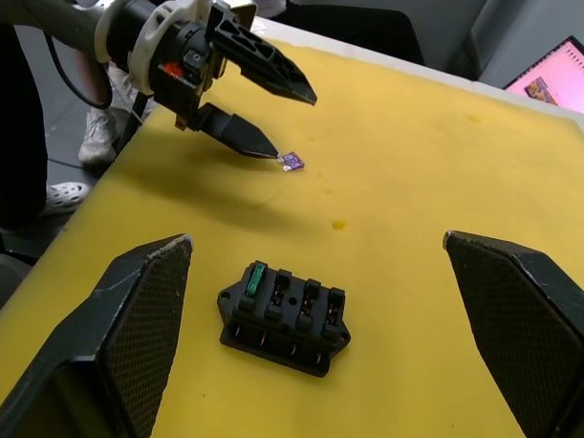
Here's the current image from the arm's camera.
Comparing the point at (x=298, y=91) and the green fuse at pixel (x=256, y=277), the smaller distance from the camera belongs to the green fuse at pixel (x=256, y=277).
Along the camera's viewing axis, the point at (x=74, y=185) is 111.5 cm out.
The distance between the lens and the point at (x=303, y=295) is 21.7 cm.
Measured from the camera, the point at (x=13, y=308) is 20.3 cm away.
Along the camera's viewing axis, the point at (x=361, y=351) is 23.0 cm out.
The distance from the camera to the point at (x=159, y=392) is 7.7 cm.
